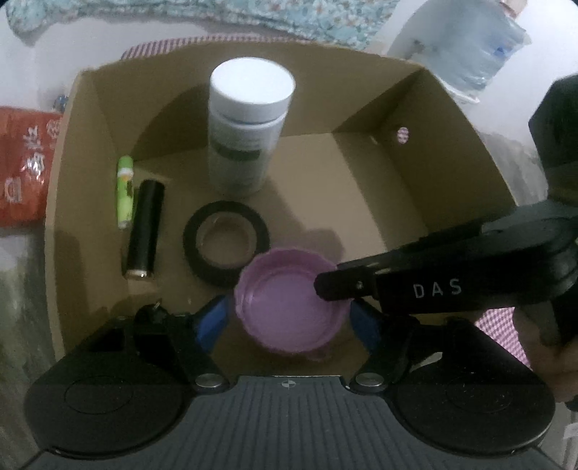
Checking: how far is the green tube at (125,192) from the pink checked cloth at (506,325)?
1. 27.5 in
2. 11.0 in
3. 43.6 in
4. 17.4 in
4.
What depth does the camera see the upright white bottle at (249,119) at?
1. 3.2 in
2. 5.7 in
2.
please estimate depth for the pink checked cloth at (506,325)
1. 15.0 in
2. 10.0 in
2.
